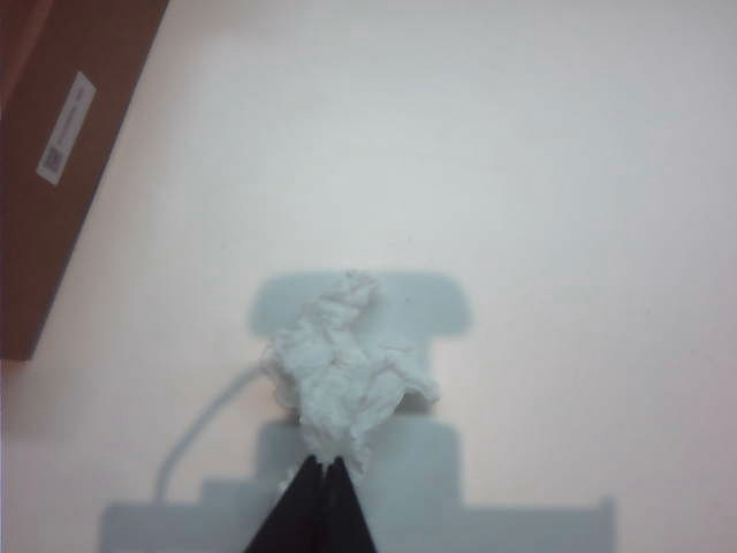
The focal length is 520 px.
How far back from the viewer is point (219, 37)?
23.9cm

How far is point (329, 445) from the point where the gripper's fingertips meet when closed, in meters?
0.088

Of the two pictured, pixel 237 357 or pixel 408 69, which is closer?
pixel 237 357

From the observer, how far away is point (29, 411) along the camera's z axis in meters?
0.206

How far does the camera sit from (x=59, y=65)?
0.184m

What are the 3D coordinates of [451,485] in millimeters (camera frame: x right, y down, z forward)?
(29, 79, 197)

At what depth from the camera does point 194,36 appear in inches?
9.43

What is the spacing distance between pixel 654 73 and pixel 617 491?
175 mm

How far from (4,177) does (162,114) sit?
77mm

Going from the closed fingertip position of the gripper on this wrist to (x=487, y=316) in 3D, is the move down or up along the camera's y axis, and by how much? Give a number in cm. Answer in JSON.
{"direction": "up", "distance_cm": 2.1}

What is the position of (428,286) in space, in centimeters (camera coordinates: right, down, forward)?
(2.2, 0.5, 21.3)

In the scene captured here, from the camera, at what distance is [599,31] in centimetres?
23.5

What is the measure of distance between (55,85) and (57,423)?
0.126 m

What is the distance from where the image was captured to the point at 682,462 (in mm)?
197

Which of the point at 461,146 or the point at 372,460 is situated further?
the point at 461,146

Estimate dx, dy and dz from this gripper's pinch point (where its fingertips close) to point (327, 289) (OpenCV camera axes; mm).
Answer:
(-9, -32, 100)

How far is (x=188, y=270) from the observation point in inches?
8.52

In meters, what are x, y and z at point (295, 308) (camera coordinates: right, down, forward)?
(-0.032, 0.014, 0.212)

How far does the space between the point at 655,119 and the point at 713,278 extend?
7.1 centimetres

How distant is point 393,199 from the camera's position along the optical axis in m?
0.221

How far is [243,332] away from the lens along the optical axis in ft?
0.690

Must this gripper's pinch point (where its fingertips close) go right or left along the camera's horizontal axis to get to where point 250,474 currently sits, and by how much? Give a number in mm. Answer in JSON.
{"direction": "left", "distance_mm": 38}

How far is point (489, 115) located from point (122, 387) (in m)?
0.189
